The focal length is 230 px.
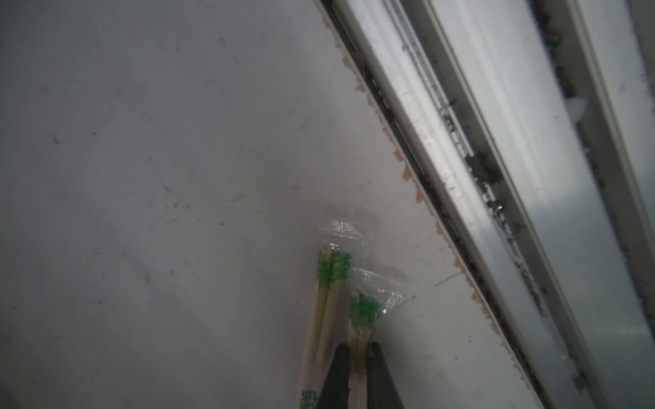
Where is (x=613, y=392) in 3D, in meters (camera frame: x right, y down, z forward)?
(0.116, 0.070, 0.098)

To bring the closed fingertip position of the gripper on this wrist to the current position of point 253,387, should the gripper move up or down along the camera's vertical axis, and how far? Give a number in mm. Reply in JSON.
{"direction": "down", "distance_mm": 20}

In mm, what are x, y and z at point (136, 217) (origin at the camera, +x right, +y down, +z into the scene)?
(-80, -1, 86)

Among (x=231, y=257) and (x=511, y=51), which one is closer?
(x=511, y=51)

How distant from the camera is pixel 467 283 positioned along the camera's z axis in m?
0.09

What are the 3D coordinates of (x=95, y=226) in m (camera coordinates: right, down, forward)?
(-0.096, 0.002, 0.087)

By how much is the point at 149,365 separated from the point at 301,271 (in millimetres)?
85

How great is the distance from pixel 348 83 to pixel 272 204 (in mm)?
47

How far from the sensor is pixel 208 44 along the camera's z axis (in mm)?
73

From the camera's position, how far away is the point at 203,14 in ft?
0.23

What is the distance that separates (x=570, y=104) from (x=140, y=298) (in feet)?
0.56

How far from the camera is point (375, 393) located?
0.07 metres

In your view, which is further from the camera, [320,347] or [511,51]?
[320,347]

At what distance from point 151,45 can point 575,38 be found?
0.421 ft

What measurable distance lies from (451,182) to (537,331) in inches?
2.63

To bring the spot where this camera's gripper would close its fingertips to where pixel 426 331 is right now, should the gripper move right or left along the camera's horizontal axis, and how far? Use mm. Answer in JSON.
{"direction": "right", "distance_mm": 31}

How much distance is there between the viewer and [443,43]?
71mm

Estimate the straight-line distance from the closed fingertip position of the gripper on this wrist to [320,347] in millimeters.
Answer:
13

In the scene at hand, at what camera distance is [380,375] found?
0.241 feet

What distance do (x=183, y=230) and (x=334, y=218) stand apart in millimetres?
59

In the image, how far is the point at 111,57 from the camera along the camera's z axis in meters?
0.07

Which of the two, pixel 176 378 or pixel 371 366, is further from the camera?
pixel 176 378

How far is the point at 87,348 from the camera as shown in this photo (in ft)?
0.34

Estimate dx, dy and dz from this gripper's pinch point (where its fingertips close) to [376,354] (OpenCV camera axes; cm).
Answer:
(1.0, -0.4, -1.0)

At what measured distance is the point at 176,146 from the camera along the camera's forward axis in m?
0.08
